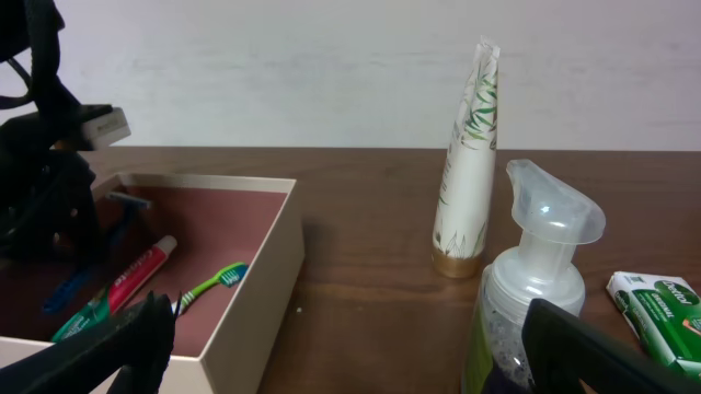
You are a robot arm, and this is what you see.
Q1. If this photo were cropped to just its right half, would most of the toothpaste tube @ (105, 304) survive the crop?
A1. no

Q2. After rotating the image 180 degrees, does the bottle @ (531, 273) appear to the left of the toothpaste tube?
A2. yes

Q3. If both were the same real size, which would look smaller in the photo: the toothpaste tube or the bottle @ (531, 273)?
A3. the toothpaste tube

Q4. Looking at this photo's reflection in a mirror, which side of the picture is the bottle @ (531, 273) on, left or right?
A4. left

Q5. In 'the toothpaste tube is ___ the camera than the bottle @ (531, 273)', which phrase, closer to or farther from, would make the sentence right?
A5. farther from

